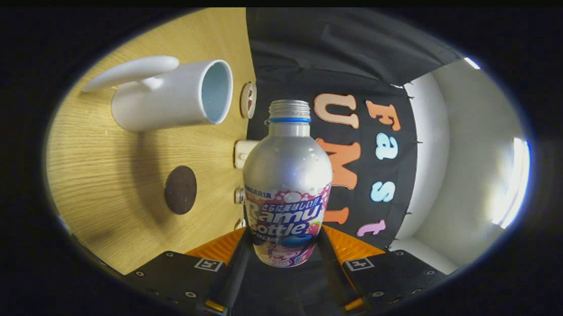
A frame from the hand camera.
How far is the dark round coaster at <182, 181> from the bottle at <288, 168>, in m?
~0.209 meters
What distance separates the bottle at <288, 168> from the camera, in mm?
92 millimeters.
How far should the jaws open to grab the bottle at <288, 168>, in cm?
Around 5.6 centimeters, I'd say.
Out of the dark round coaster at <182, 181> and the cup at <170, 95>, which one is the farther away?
The dark round coaster, by depth.
